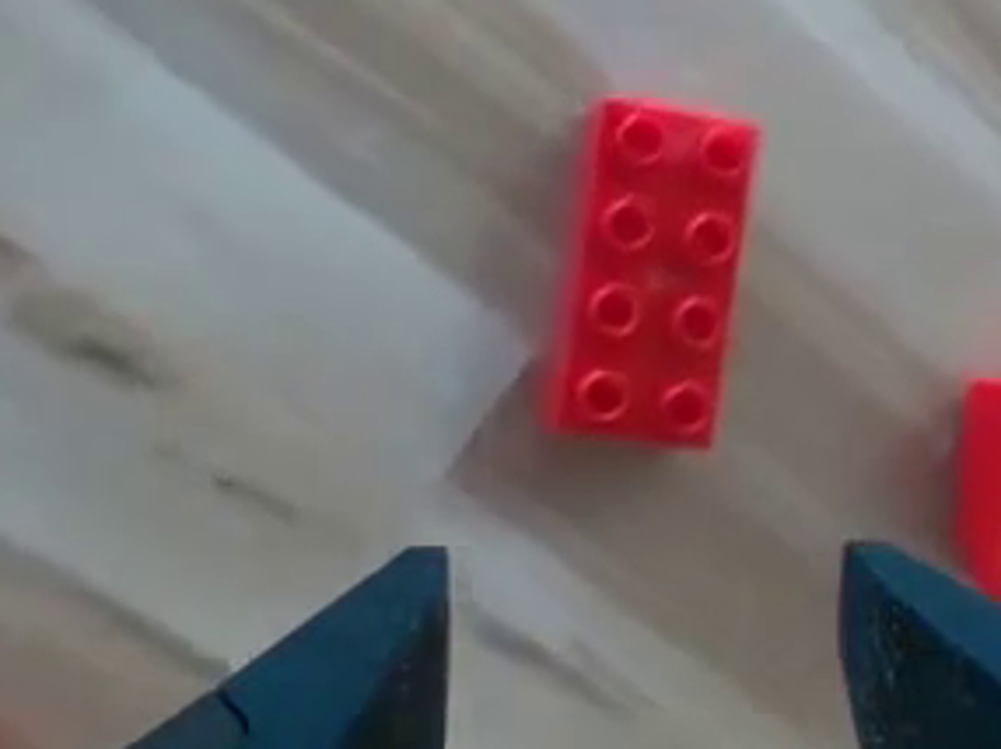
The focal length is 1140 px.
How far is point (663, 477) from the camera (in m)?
0.24
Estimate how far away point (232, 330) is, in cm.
22.3
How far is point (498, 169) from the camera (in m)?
0.23
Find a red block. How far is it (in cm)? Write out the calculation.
Location: (656, 239)
Edge pixels: (628, 437), (675, 108)
Size in pixels = sqrt((675 - 628)^2 + (437 - 108)^2) = 332 px
Real size: about 6.3 cm
Depth = focal length * real size / size in pixels = 1140 * 6.3 / 332 = 21.6 cm
